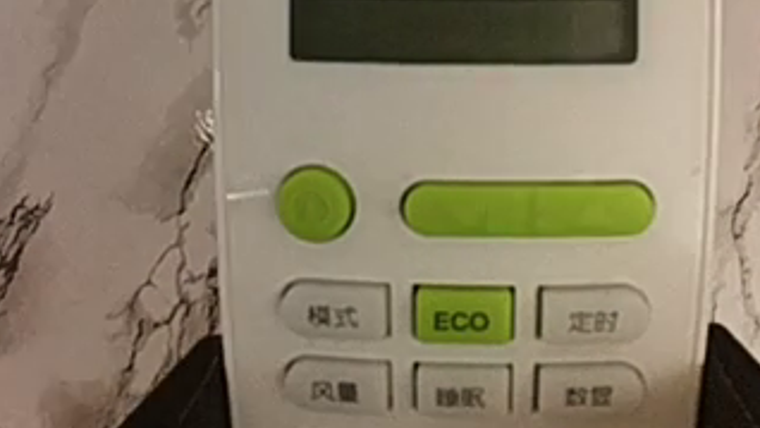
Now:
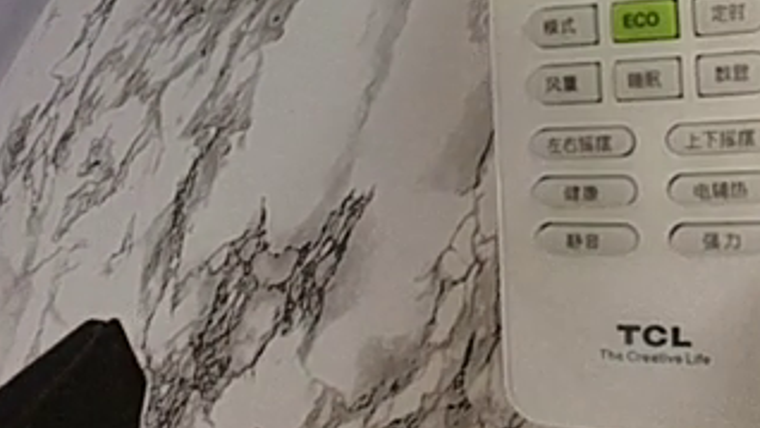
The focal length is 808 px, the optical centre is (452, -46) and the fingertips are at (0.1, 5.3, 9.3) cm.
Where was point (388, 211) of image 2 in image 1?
[70, 229]
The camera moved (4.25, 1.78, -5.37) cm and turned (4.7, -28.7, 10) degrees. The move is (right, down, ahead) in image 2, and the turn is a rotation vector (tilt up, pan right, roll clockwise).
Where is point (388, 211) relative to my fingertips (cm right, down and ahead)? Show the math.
Same point in image 1: (70, 229)
Lens distortion: too large to triangulate
Depth by eye ≈ 30.0 cm
Right of the camera ≈ -2.5 cm
Down from the camera ≈ 9.9 cm
From the fingertips = (right, down, depth) − fingertips = (-2.5, 9.9, 30.0) − (0.1, 5.3, 9.3) = (-2.6, 4.6, 20.7) cm
Between the fingers? no
